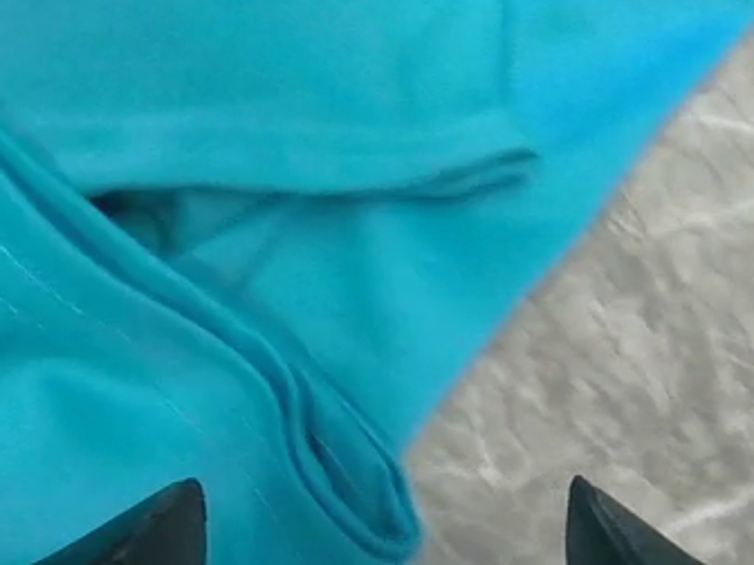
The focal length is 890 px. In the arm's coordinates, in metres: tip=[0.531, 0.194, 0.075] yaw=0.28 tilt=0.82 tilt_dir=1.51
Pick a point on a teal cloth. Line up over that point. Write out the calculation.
Teal cloth: at (342, 95)
Where the gripper would land: (322, 457)
Gap right in the picture ≈ 0.005 m
Gap up in the picture ≈ 0.077 m
Picture right, in the arm's axes = (cos(yaw), sin(yaw)) = (cos(0.28), sin(0.28)) = (0.961, 0.276)
Picture up, in the arm's axes = (-sin(yaw), cos(yaw)) = (-0.276, 0.961)
Move = gap right × picture right + gap up × picture up = 0.005 × (0.961, 0.276) + 0.077 × (-0.276, 0.961) = (-0.016, 0.075) m
Goal = tip + move = (0.531, 0.194) + (-0.016, 0.075) = (0.515, 0.269) m
Distance to move = √((-0.016)² + 0.075²) = 0.077 m
Lined up already (within 0.02 m)? 0.077 ≥ 0.02, so no
